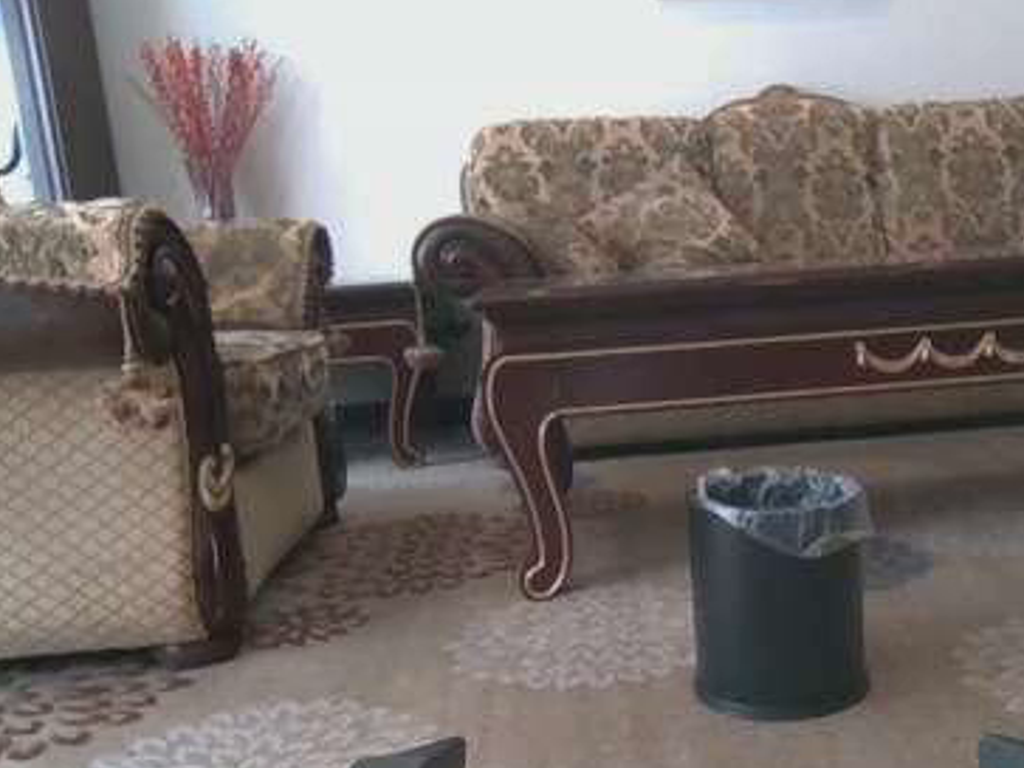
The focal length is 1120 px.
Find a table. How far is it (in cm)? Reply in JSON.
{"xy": [971, 334], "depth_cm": 185.0}
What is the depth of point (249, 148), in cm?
361.5
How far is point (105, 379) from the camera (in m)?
1.524
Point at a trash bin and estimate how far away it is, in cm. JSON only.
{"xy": [779, 591], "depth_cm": 131.0}
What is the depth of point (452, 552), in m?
2.201
